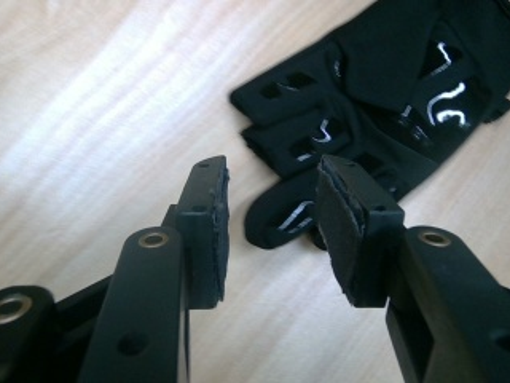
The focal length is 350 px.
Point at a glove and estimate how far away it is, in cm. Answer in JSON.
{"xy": [383, 96], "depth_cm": 18.2}
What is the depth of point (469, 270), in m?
0.065
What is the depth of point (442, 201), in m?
0.188
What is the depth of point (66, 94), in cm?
16.4
